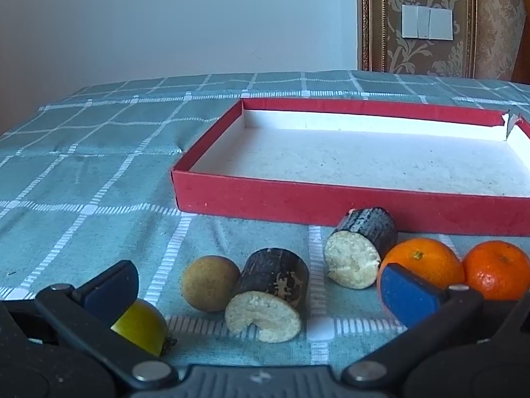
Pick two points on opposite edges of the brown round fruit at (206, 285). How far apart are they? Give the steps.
True size ~ 2.9 cm
Edges: (199, 310), (217, 255)
Size in the image = sqrt((217 - 199)**2 + (310 - 255)**2) = 58 px
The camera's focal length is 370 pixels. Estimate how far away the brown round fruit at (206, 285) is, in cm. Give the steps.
Distance = focal length * true size / size in the image = 370 * 2.9 / 58 = 18.5 cm
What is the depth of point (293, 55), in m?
0.904
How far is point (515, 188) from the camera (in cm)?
26.8
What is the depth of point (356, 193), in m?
0.220
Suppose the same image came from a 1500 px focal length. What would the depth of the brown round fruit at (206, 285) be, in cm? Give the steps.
Distance = focal length * true size / size in the image = 1500 * 2.9 / 58 = 75.0 cm
